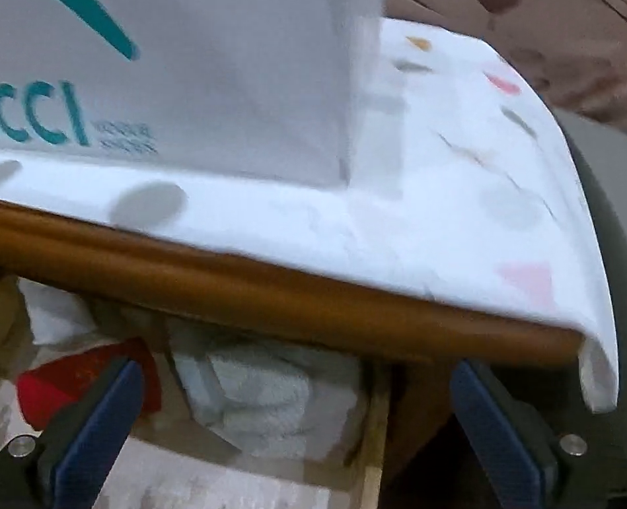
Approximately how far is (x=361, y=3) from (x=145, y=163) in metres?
0.119

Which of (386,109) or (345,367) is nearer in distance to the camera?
(386,109)

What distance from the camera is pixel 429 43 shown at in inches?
14.49

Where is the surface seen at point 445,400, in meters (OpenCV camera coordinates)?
(0.082, 0.090, 0.232)

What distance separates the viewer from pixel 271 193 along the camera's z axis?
0.539 feet

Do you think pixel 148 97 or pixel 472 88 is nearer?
pixel 148 97

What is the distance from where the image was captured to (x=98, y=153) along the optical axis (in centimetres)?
17.8

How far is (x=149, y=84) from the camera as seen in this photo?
5.79 inches

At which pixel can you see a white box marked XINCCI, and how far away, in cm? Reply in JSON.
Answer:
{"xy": [142, 63], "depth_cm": 14.0}

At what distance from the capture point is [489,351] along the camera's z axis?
140 mm

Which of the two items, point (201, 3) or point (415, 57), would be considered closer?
point (201, 3)

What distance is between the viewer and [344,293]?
0.138m

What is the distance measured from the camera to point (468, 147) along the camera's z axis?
20.7 centimetres

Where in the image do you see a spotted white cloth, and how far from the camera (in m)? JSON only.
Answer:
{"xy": [433, 208], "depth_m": 0.163}

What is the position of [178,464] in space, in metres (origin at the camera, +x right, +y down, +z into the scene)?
(-0.107, 0.169, 0.283)

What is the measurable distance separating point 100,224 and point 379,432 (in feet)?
0.693

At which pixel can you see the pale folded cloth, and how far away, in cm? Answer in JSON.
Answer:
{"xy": [274, 393], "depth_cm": 27.0}

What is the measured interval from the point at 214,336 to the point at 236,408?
5.7 cm

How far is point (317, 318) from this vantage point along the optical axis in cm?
14.4

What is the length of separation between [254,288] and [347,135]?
0.226 ft
